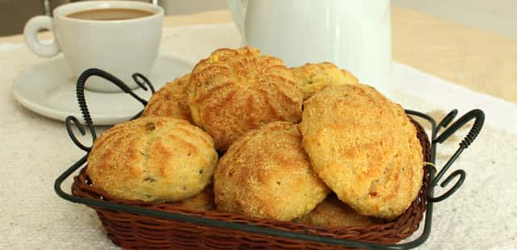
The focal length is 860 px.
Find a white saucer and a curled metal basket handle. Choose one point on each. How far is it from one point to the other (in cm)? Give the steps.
White saucer: pixel (102, 106), depth ~ 68.6 cm
Curled metal basket handle: pixel (462, 147), depth ~ 51.1 cm
Gap across the image ~ 24.7 cm
Depth gap = 68.6 - 51.1 = 17.5 cm
Distance = sqrt(gap across the image**2 + depth gap**2) = sqrt(24.7**2 + 17.5**2) = 30.3 cm
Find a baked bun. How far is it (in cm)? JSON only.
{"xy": [363, 148], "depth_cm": 45.7}
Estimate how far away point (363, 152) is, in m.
0.456
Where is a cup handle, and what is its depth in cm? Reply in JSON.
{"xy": [34, 39], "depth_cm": 76.1}
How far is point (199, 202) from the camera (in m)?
0.488
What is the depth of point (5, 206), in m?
0.539
